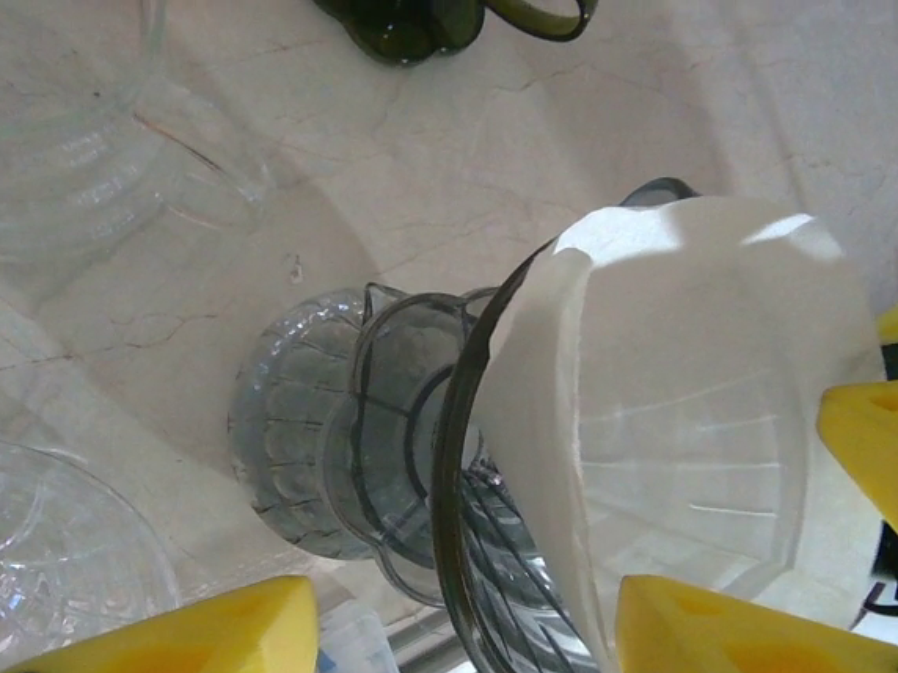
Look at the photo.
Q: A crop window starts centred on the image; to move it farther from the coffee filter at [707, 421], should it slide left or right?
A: left
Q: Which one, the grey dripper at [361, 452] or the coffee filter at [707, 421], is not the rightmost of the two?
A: the grey dripper
